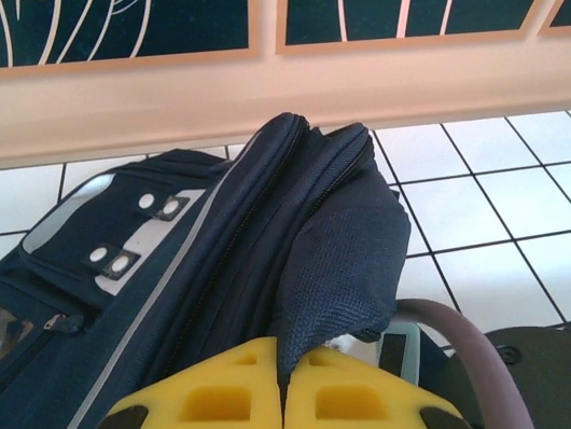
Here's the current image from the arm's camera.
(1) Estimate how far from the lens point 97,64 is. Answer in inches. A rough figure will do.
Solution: 18 inches
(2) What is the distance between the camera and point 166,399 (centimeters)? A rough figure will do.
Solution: 7 centimeters
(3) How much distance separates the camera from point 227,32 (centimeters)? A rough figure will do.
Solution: 47 centimeters
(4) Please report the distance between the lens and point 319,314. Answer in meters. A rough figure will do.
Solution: 0.09 meters
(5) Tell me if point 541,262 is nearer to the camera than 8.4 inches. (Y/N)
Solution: N
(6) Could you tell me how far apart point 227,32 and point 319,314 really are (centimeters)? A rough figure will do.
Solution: 45 centimeters
